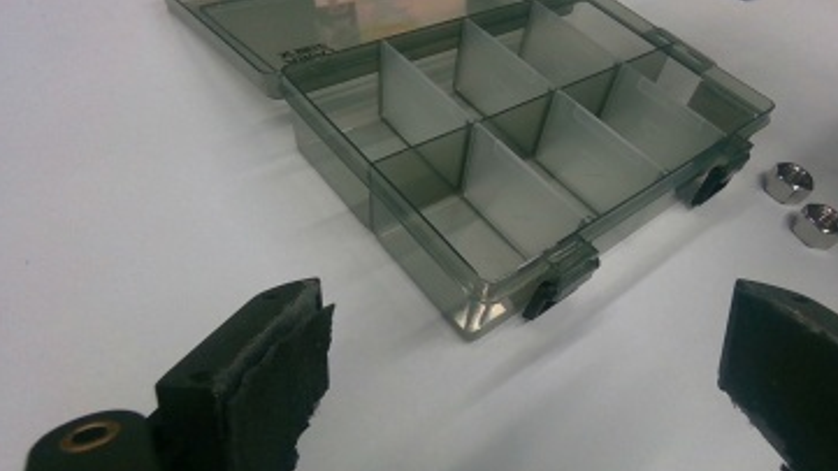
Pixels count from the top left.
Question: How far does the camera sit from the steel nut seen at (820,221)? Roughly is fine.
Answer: 0.25 meters

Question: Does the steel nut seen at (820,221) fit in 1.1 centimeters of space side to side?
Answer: no

